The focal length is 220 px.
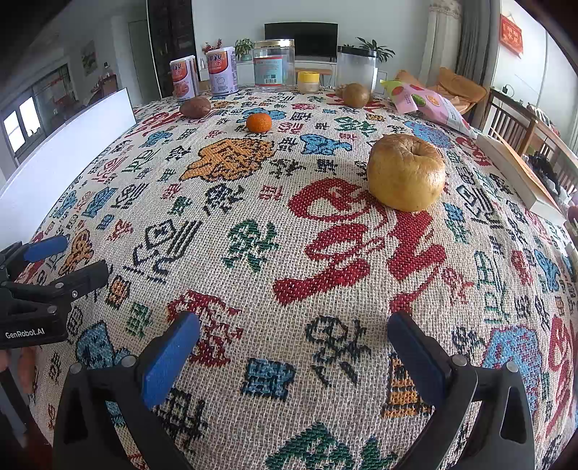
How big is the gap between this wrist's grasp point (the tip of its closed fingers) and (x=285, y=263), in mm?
29

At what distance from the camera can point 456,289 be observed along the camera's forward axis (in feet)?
0.388

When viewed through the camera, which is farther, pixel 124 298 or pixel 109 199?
pixel 109 199

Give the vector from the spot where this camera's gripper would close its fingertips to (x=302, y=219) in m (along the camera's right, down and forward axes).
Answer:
(0.006, -0.057, 0.026)

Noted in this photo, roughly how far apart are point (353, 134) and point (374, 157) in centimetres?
13.4

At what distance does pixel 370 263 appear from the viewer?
133mm

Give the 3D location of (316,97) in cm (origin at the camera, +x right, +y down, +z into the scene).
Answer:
(4.8, -29.8, 36.3)

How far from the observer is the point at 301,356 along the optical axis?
0.329ft

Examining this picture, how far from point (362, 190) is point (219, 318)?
147 millimetres

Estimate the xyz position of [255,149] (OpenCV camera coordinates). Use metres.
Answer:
(-0.039, -0.106, 0.220)

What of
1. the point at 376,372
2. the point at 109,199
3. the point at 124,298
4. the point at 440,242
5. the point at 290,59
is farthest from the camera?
the point at 290,59

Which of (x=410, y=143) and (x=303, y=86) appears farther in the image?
(x=303, y=86)

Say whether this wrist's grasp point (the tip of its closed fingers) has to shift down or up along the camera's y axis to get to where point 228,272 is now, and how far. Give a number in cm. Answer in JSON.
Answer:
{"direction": "up", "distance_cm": 2.2}

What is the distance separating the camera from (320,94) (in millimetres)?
378

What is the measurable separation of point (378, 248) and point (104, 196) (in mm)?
293

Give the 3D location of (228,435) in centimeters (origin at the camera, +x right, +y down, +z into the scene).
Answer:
(-3.0, 8.8, 7.4)

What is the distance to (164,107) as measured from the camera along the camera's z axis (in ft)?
1.317

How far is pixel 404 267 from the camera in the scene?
13.0cm

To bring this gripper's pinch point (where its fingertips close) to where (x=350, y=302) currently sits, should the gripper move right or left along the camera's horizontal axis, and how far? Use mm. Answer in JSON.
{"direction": "right", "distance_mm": 31}

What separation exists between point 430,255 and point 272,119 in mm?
270

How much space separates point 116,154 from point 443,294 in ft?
1.503

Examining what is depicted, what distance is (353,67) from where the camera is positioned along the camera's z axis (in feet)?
1.017

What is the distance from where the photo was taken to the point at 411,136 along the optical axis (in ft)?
0.460

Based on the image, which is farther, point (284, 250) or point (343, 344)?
point (284, 250)

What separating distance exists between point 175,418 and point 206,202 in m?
0.155

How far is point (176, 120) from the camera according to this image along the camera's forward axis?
12.54 inches

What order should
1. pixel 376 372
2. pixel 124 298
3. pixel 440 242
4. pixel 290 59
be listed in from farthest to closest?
pixel 290 59
pixel 440 242
pixel 124 298
pixel 376 372
